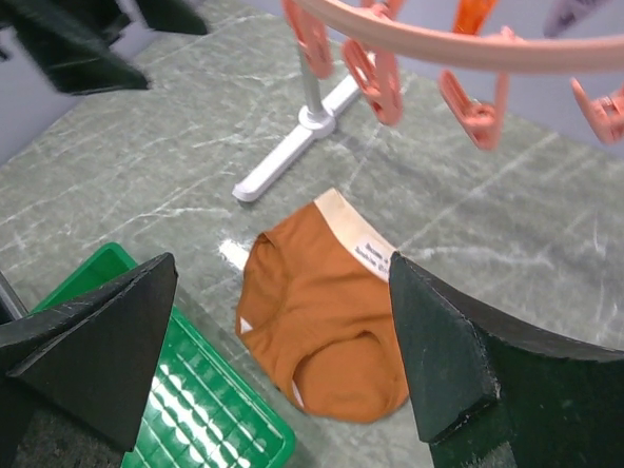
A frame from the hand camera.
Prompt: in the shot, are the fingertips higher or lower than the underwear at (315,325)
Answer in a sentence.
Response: In the shot, the fingertips appear higher than the underwear at (315,325).

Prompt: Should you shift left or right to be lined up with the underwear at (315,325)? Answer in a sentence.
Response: In the photo, the underwear at (315,325) is found to the right of the gripper.

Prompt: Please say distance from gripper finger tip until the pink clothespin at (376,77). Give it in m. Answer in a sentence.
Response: Measured from the fingertips, the pink clothespin at (376,77) is 0.143 metres away.

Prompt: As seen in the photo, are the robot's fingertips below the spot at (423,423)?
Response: No.

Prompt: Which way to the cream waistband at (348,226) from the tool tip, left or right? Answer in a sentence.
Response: Relative to my fingers, the cream waistband at (348,226) is on my right.

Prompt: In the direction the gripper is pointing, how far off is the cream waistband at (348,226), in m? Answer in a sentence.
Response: Counting only the direction the gripper points, the cream waistband at (348,226) is ahead of the jaw tips by 0.280 metres.

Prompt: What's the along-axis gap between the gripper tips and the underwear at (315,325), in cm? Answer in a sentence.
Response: Along where the gripper points, the separation between its tips and the underwear at (315,325) is 14.6 centimetres.

